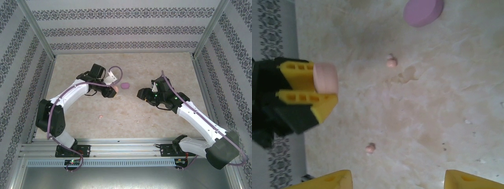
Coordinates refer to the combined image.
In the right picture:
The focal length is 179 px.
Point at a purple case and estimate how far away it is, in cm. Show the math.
Position in the image: (423, 11)
Edges: (403, 13), (441, 13)
Size in the image = 441 - 403 = 38 px
Real size ≈ 5.9 cm
Distance = focal length · real size / size in the image = 179 · 5.9 / 38 = 27.8 cm
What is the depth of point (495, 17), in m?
0.214
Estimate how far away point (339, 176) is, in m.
0.081
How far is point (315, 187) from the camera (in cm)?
7.1
